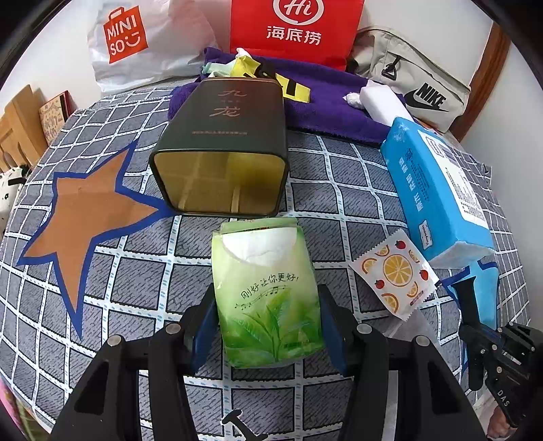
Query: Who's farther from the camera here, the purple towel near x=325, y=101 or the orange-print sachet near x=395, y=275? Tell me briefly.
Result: The purple towel, by depth.
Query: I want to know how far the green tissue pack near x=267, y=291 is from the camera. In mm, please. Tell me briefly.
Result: Roughly 102 mm from the viewpoint.
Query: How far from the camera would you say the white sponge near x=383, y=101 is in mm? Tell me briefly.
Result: Estimated at 204 mm.
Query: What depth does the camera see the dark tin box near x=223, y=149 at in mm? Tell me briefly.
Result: Close to 97 mm.
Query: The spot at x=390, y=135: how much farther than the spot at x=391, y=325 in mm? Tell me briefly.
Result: I'd say 67 mm.
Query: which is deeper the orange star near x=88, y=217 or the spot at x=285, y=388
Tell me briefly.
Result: The orange star near x=88, y=217 is the more distant one.
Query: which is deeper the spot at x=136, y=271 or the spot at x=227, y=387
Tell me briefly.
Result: Farther: the spot at x=136, y=271
